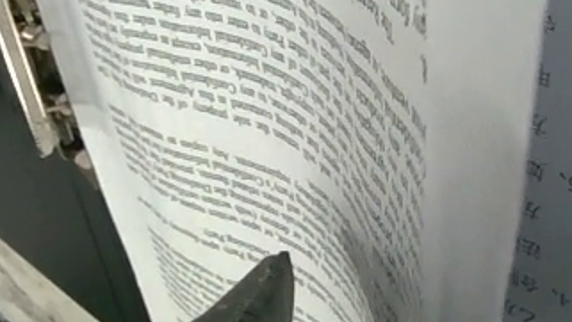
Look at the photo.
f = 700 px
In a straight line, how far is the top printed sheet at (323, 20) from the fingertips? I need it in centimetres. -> My estimate: 5 centimetres.
